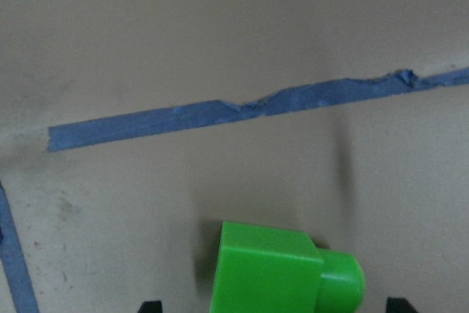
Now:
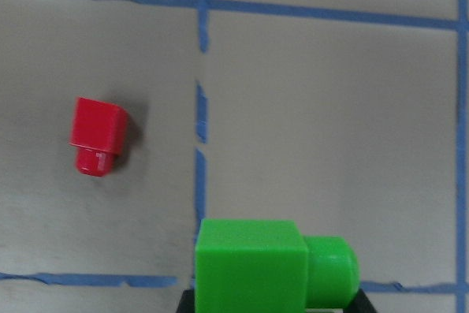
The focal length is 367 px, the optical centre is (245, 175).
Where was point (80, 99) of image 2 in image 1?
out of view
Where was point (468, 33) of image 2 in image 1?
out of view
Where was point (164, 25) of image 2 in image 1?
out of view
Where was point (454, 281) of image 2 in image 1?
out of view
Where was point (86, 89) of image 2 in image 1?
out of view
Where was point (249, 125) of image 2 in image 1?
out of view
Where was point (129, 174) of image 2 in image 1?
out of view
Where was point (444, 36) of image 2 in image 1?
out of view
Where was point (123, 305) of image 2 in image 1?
out of view
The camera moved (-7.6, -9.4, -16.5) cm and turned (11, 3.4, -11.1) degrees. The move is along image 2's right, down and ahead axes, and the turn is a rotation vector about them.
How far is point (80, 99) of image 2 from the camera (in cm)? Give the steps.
Same point in image 1: out of view, so can't triangulate
Estimated depth: about 27.7 cm
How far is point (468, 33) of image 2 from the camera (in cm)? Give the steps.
Same point in image 1: out of view, so can't triangulate
Estimated depth: about 33.4 cm
